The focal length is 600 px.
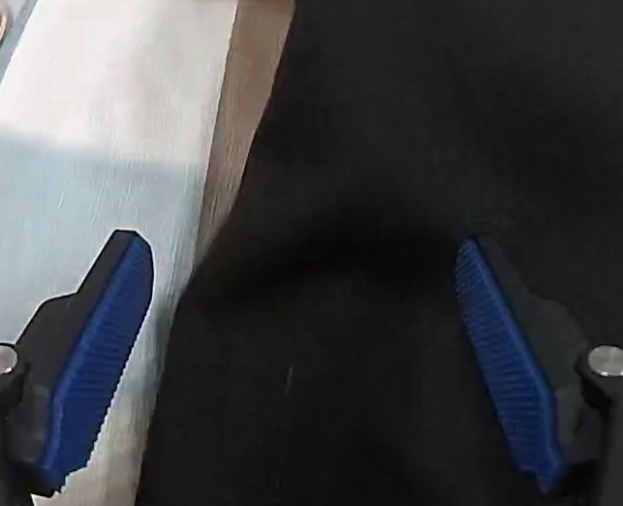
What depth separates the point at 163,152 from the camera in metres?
0.18

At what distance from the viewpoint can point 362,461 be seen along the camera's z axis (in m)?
0.14

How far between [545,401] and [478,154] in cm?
11.2

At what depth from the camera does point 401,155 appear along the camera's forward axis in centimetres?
16.4

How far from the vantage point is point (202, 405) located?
0.459 feet

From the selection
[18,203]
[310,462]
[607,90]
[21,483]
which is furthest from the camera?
[607,90]

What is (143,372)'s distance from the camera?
15.5 cm

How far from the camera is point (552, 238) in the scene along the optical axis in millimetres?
173

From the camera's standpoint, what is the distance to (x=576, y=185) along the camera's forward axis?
18.0 cm

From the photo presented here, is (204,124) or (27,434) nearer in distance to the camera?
(27,434)

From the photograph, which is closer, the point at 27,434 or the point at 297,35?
the point at 27,434

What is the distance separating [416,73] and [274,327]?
89 mm

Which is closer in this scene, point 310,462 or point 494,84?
point 310,462

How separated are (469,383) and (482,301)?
56 millimetres

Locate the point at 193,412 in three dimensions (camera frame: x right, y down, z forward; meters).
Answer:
(-0.027, 0.039, 0.139)

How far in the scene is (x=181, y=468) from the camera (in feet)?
0.43

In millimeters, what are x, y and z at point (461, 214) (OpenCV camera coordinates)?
(42, -10, 164)

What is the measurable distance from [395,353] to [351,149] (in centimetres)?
5.6

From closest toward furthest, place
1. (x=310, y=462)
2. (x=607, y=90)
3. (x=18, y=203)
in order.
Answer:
1. (x=310, y=462)
2. (x=18, y=203)
3. (x=607, y=90)

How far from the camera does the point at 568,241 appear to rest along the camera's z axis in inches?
6.86

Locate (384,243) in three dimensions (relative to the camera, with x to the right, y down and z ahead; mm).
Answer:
(19, -2, 157)

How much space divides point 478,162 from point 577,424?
0.11 metres

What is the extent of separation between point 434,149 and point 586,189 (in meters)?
0.06
